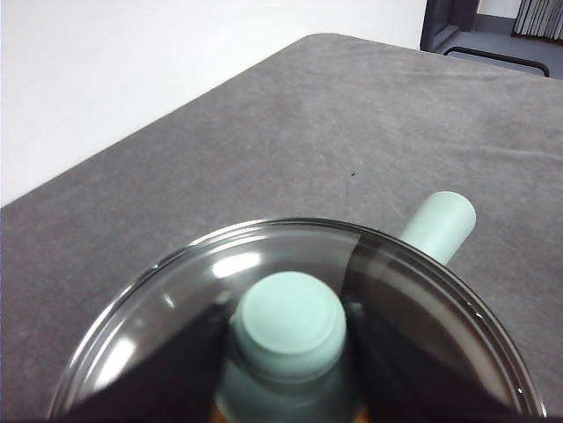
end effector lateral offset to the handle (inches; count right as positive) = +3.3
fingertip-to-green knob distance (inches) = 0.7
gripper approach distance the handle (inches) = 4.0
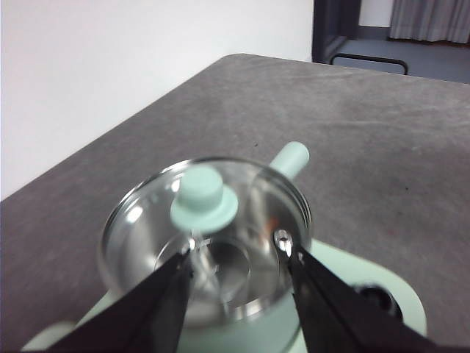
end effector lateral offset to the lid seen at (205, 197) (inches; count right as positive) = -1.0
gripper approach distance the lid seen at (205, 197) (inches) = 4.0
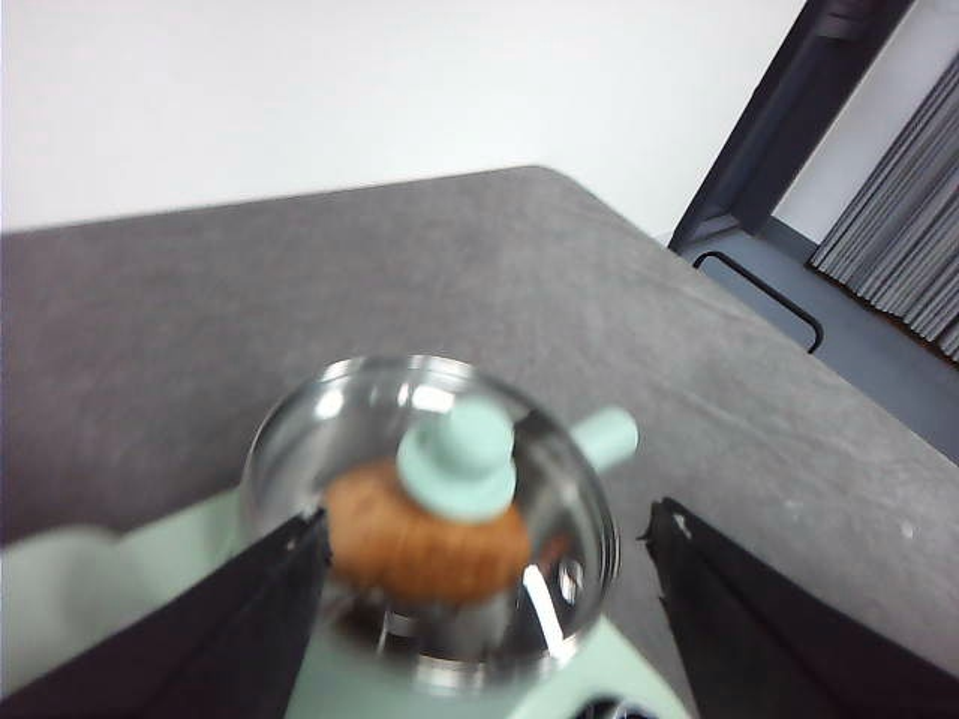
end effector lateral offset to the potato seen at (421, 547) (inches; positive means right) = -1.1
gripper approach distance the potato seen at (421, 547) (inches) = 4.8
